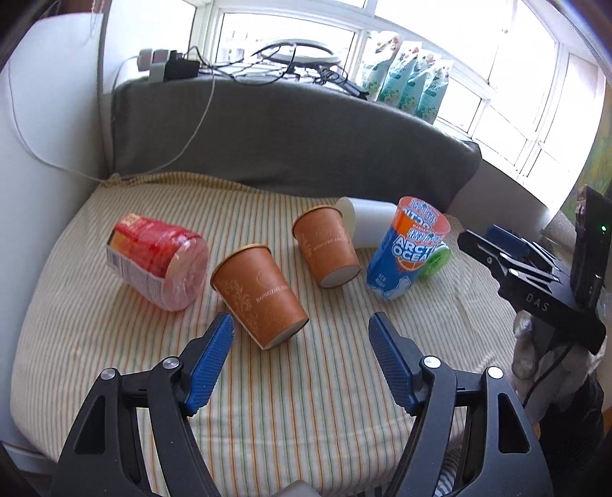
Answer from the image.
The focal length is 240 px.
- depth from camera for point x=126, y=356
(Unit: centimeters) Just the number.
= 17.0
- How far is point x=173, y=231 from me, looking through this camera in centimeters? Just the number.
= 20.0
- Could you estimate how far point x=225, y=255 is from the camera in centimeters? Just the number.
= 29.6
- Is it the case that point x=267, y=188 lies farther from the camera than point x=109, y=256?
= yes
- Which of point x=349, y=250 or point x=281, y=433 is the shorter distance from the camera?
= point x=281, y=433
